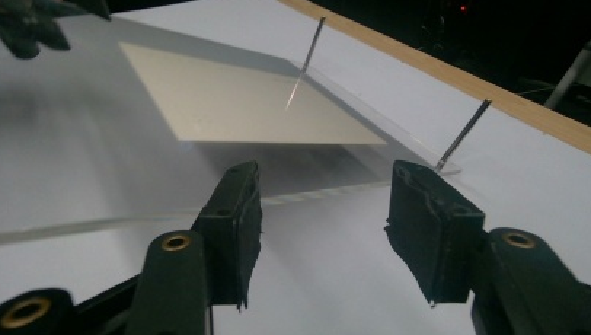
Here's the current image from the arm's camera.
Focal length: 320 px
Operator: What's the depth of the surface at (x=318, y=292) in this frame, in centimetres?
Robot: 20.4 centimetres.
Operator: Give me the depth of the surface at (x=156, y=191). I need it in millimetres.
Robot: 254 millimetres.
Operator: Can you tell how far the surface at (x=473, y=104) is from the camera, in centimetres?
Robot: 38.0 centimetres.
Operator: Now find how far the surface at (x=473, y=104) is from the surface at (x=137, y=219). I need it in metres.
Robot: 0.382 metres.
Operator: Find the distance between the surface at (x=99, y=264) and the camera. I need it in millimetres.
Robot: 209 millimetres.
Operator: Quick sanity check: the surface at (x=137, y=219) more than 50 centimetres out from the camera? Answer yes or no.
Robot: No.
